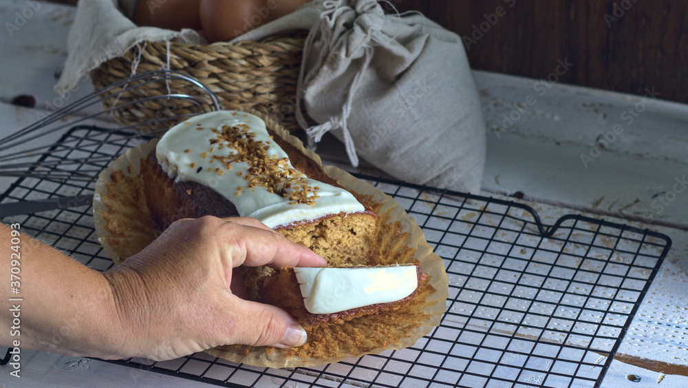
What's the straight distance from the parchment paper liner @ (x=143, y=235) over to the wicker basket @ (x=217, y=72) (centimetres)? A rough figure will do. Roughly 15 cm.
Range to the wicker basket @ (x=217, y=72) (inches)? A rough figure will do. It's about 30 in away.
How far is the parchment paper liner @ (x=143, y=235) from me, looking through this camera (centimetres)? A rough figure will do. The depth is 69 cm.
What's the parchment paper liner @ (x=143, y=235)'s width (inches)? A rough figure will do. Around 7 in across.
